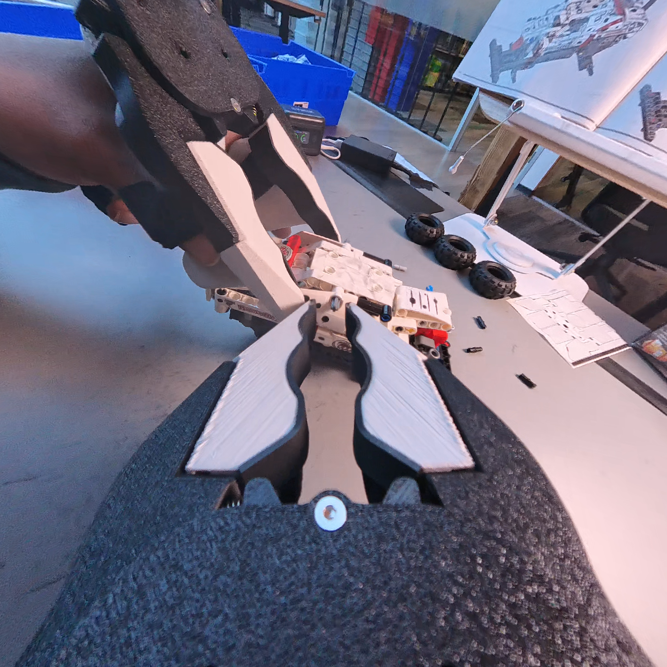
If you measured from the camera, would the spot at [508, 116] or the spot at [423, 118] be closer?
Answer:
the spot at [508, 116]
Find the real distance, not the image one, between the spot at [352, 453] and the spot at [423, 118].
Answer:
~490.7 cm
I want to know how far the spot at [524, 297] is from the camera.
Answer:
~37.0 cm
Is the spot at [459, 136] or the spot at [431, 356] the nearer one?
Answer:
the spot at [431, 356]
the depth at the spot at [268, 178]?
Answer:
~17.2 cm
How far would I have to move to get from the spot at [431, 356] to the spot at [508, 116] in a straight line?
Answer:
~33.7 cm
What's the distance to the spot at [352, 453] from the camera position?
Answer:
~19.2 cm
